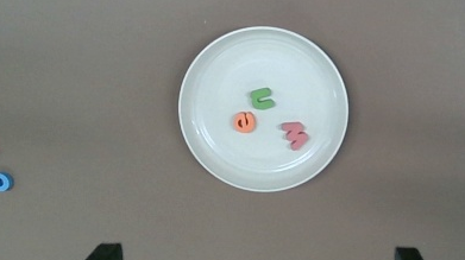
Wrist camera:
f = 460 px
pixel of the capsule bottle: Not in view.
